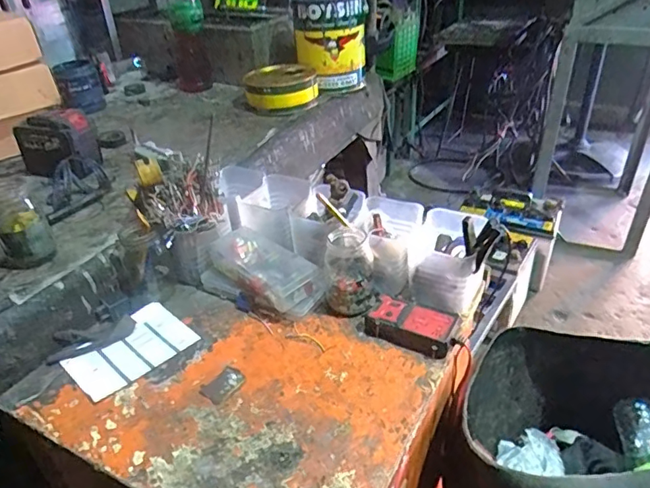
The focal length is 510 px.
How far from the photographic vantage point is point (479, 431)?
0.86 metres

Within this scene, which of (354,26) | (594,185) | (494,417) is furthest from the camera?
(594,185)

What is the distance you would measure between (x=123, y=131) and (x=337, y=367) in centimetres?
70.4

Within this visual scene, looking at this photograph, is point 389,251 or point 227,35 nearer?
point 389,251

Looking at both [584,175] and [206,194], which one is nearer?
[206,194]

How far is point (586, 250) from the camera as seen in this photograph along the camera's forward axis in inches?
62.09

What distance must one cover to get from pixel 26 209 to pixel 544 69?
1.48 meters

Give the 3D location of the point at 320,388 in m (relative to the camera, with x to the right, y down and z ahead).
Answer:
(-0.006, 0.162, 0.580)

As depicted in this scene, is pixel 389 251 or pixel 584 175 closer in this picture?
pixel 389 251

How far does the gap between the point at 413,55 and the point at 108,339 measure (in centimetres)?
157.1

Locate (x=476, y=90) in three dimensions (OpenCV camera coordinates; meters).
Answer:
(0.653, -0.662, 2.213)

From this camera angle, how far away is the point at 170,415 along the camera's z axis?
1.836 ft

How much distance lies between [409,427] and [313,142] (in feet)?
2.32

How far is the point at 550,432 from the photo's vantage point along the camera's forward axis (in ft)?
2.77

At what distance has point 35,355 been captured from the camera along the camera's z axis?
2.054 ft

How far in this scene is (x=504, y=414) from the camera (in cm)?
85.1

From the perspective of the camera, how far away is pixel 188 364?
2.034 ft

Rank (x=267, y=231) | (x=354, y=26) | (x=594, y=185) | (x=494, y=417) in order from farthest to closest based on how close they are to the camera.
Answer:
(x=594, y=185)
(x=354, y=26)
(x=494, y=417)
(x=267, y=231)

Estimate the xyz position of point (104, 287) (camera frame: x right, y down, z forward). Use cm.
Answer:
(-30.4, 5.9, 70.9)

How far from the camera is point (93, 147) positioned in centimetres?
91.5

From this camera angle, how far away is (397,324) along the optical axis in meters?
0.62

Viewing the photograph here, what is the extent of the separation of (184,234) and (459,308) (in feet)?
1.24

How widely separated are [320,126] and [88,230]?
546 mm
